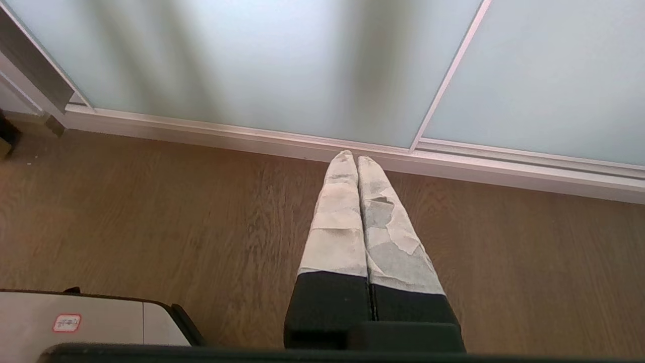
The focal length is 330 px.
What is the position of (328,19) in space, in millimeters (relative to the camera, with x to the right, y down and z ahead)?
(7, -269, 529)

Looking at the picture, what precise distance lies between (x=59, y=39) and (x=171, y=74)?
212mm

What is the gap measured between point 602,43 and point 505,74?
0.138 m

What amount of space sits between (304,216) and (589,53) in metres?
0.639

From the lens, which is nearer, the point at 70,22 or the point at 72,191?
the point at 70,22

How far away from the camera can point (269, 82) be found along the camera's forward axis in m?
0.673

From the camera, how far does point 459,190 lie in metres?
0.892

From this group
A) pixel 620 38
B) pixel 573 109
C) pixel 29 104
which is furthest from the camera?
pixel 29 104

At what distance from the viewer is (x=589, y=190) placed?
0.871 m

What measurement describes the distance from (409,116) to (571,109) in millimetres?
315

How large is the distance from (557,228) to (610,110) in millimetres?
348

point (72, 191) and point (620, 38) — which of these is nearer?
point (620, 38)

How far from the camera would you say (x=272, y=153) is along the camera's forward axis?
0.886 meters

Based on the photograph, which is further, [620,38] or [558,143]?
[558,143]

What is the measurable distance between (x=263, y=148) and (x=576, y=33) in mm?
681

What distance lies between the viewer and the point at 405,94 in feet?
2.149

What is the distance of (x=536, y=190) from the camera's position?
907 millimetres

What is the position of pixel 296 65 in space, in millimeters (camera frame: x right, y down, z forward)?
(-52, -227, 623)

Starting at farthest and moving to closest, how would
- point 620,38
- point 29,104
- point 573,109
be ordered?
point 29,104
point 573,109
point 620,38

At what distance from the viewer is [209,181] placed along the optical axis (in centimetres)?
84.0

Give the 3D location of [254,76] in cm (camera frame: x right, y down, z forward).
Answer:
(-14.2, -22.0, 66.4)

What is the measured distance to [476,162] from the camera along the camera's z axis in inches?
32.56

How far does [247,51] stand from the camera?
0.608 m
